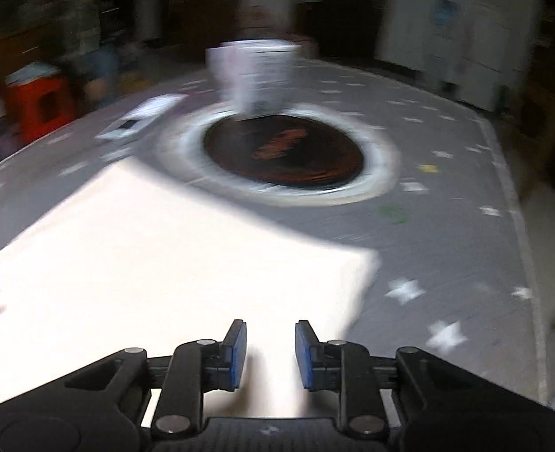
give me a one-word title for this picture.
tabletop
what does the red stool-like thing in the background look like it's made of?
it looks like it's made of plastic.
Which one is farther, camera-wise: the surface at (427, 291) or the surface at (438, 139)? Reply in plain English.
Farther: the surface at (438, 139)
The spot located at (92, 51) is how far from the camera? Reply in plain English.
The camera is 58.7 inches from the spot located at (92, 51).
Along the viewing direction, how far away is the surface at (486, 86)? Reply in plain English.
Close to 130.5 inches.
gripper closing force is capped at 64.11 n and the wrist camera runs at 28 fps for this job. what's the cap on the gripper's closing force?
the closing force is capped at 64.11 n.
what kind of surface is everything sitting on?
a grey star-patterned tabletop
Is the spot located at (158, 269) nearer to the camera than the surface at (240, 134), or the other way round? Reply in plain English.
The spot located at (158, 269), it seems.
